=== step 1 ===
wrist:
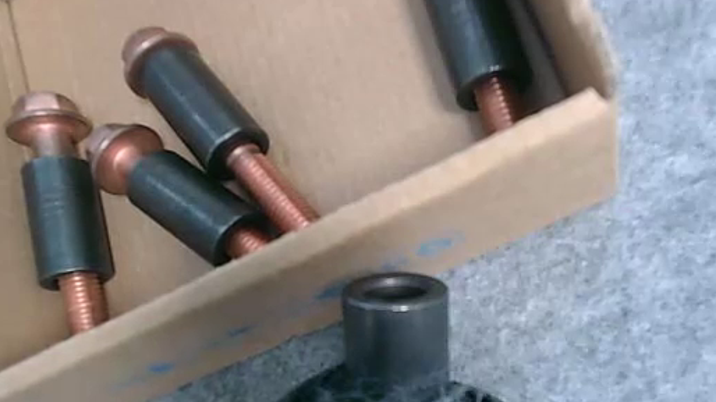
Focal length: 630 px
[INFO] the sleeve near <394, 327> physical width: 1.8 centimeters
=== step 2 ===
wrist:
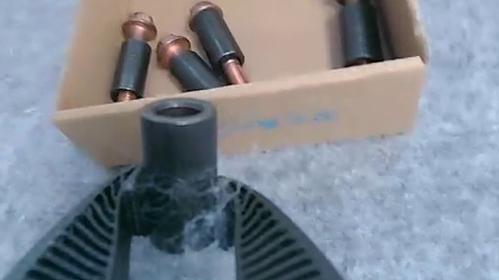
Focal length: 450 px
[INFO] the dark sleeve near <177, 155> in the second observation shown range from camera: 9.3 centimeters
